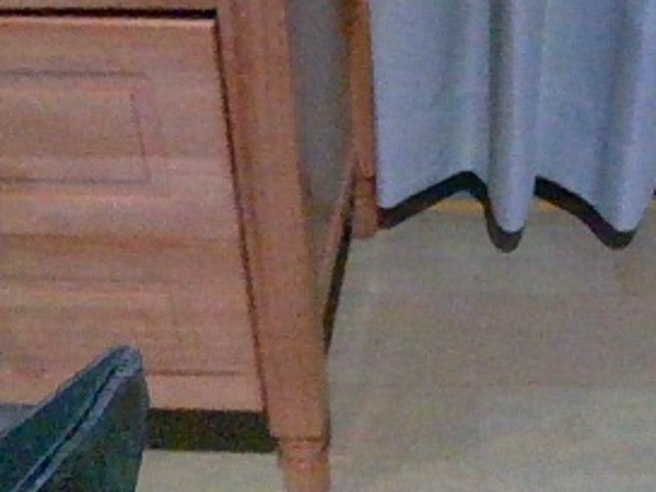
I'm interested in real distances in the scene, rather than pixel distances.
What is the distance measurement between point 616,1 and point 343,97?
0.27 meters

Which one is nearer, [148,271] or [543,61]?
[148,271]

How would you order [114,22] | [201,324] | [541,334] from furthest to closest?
1. [541,334]
2. [201,324]
3. [114,22]

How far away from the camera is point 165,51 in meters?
0.52

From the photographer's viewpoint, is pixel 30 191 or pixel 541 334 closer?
pixel 30 191

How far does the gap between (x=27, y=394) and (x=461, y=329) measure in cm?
39.9

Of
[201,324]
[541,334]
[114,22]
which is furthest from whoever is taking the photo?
[541,334]

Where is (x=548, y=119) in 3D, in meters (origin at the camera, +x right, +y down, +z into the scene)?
(0.223, -0.128, 0.946)

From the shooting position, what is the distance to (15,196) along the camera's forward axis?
58.3 centimetres

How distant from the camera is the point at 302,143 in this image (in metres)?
0.61

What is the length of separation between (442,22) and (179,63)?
45.4 centimetres

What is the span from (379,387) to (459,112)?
30.3cm

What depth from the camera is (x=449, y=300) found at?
94.4 cm

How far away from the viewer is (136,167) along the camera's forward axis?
56.6cm

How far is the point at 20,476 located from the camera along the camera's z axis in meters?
0.08

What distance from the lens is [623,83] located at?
875 millimetres

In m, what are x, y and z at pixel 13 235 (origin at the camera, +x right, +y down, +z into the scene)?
(-0.185, -0.008, 0.598)

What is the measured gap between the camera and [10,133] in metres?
0.56

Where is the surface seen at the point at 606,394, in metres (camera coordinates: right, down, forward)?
(0.245, 0.130, 0.832)

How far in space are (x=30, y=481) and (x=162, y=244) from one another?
51.2 centimetres

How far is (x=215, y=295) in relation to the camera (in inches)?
24.28

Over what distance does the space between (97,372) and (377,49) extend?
86.0cm
